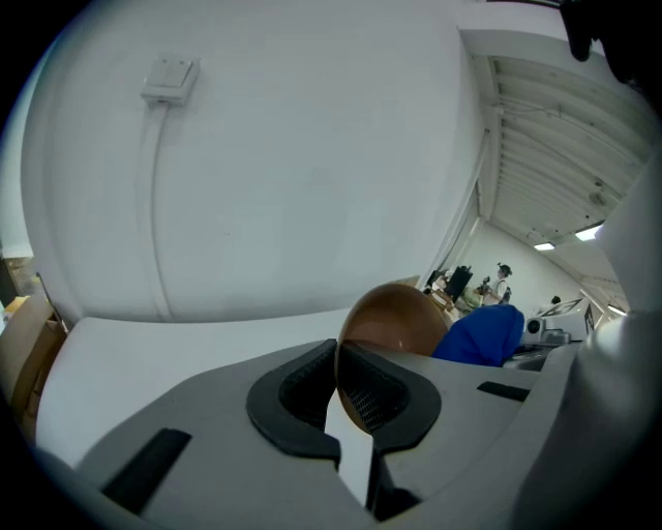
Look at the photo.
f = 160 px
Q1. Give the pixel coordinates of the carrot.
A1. I can't spot any carrot.

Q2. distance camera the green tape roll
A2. I can't tell, because I don't see any green tape roll.

